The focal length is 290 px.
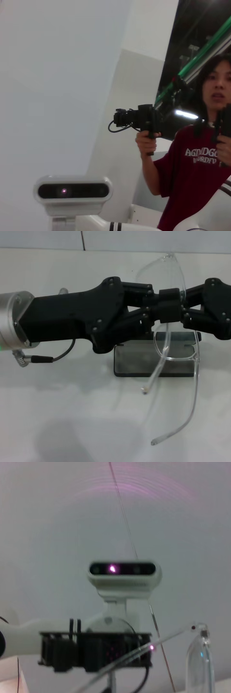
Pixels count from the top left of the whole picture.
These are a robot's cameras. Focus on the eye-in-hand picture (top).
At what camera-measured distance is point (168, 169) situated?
1.21 m

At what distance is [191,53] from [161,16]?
3590mm

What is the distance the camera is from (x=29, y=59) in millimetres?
870

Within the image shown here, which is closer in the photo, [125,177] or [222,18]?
[125,177]

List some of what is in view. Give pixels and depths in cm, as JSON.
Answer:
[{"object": "person", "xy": [201, 159], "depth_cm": 111.2}]

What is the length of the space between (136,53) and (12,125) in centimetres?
148.9

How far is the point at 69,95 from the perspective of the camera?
0.87 meters

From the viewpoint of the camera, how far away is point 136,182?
6.293 feet

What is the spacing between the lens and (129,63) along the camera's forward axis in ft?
6.95

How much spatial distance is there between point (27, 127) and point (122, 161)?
1176 mm

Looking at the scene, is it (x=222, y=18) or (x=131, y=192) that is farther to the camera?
(x=222, y=18)

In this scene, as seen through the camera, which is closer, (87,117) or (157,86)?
(87,117)

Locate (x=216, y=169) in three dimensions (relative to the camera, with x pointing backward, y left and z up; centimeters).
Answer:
(-106.7, -35.9, -19.3)

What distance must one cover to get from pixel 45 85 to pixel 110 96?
118.8 centimetres

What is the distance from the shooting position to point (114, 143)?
6.388 ft

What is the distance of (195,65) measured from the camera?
16.052ft

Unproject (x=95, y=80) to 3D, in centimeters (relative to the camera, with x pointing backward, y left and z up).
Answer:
(-90.1, 6.2, 10.8)

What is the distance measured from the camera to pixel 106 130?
1961 mm
